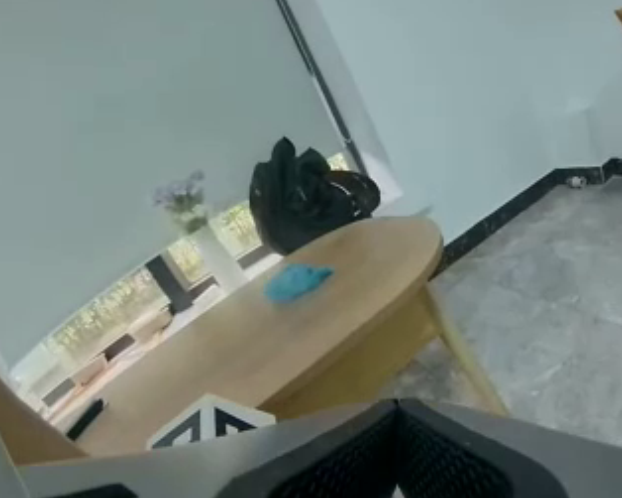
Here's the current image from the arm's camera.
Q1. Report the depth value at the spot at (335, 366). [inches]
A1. It's about 13.4 inches away.

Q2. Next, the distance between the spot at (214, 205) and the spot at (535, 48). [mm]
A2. It comes to 1630 millimetres.

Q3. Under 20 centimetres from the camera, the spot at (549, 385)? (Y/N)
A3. N

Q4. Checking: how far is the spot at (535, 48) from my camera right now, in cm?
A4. Roughly 101.7 centimetres.

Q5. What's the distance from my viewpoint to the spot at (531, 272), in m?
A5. That's 0.818 metres.

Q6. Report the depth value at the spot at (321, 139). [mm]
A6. The camera is 1204 millimetres from the spot at (321, 139).

